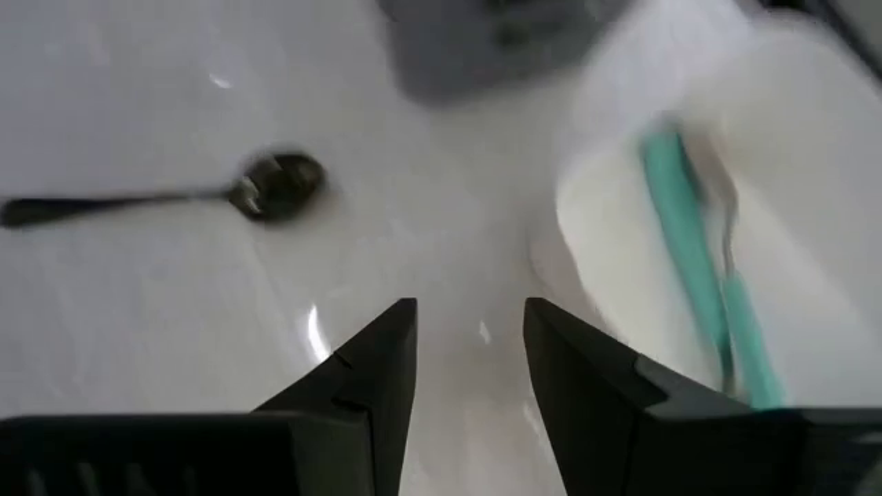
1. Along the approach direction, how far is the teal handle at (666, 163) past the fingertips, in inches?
5.6in forward.
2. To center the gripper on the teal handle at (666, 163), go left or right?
Should be right.
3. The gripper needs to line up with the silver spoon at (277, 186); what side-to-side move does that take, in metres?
Maybe 0.093m to the left.
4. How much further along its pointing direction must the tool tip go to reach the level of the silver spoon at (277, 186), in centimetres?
Around 12.8cm forward.
